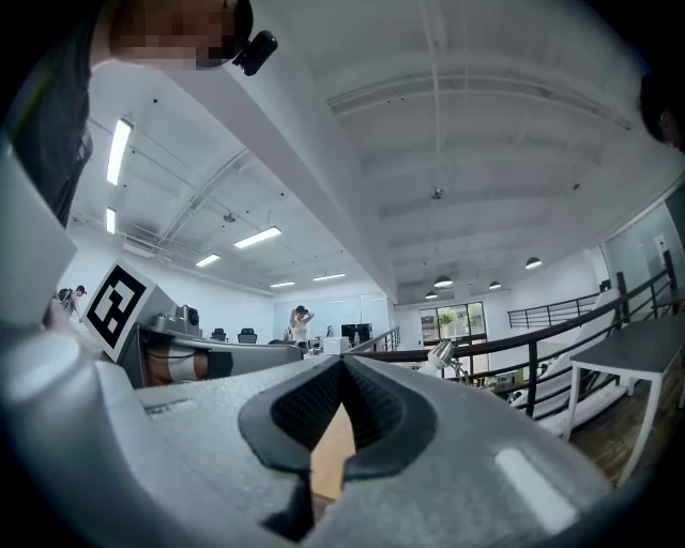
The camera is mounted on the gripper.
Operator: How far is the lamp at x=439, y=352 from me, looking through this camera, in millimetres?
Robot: 349 millimetres.
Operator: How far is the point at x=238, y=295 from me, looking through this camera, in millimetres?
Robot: 5742 millimetres.
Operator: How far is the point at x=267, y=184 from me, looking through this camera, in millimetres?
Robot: 2583 millimetres.
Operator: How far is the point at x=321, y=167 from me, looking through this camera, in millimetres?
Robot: 1064 millimetres.
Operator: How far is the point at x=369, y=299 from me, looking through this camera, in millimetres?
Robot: 5846 millimetres.
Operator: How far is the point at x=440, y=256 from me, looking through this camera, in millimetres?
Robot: 5516 millimetres.
